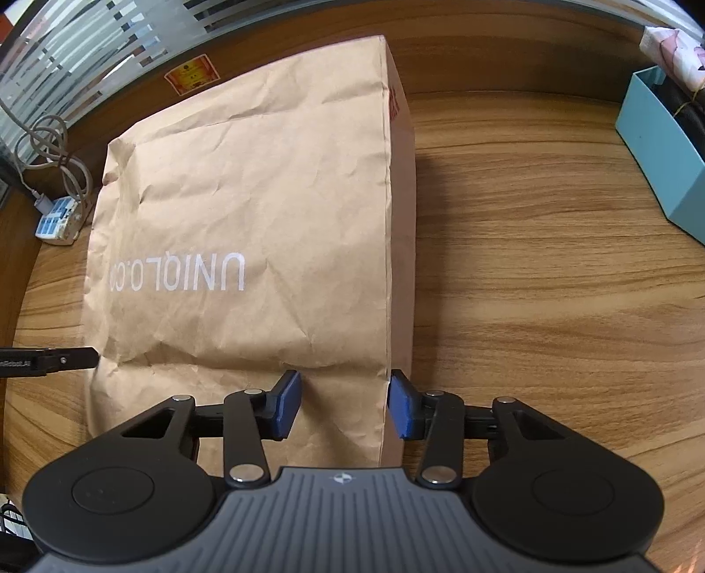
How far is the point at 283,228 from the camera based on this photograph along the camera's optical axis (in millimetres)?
149

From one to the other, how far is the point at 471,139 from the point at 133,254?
0.31 m

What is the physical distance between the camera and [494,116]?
291mm

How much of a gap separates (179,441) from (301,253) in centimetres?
9.8

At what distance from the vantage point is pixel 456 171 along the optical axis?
27.4 centimetres

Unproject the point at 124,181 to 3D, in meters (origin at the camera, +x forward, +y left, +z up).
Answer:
(0.209, 0.173, 0.091)

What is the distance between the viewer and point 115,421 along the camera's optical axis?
0.18 meters

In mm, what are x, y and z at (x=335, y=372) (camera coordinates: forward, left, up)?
(137, 3, -32)

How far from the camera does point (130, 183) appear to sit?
0.653ft

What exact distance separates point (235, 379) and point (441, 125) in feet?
1.01

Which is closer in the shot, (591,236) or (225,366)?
(225,366)

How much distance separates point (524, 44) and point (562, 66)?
62 millimetres

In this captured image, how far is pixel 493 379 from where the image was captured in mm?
205

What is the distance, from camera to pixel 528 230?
0.777 ft

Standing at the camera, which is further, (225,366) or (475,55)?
(475,55)

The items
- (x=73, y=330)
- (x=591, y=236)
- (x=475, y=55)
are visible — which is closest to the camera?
(x=591, y=236)

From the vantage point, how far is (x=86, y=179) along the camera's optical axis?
37.5cm

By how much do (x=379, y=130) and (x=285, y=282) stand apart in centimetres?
8.4

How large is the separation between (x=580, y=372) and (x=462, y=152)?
0.726ft

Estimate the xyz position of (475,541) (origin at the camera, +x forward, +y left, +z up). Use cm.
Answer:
(3.8, -2.1, -3.8)

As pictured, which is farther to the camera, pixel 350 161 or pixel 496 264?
pixel 496 264

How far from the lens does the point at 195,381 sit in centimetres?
16.4

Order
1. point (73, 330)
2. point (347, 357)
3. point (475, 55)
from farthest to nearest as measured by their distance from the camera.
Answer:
point (73, 330)
point (475, 55)
point (347, 357)
